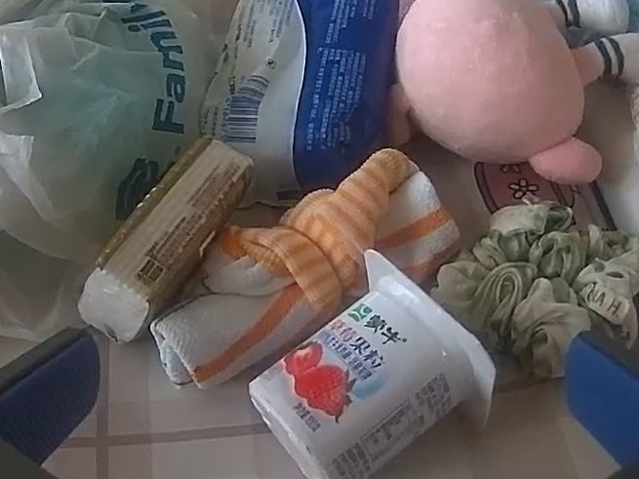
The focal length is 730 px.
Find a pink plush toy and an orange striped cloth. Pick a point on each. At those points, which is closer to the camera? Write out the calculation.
Pink plush toy: pixel (495, 84), depth ≈ 31.1 cm
Orange striped cloth: pixel (267, 287), depth ≈ 26.6 cm
Depths: 26.6 < 31.1
Answer: orange striped cloth
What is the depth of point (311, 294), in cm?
26.7
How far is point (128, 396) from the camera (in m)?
0.26
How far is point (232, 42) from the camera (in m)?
0.36
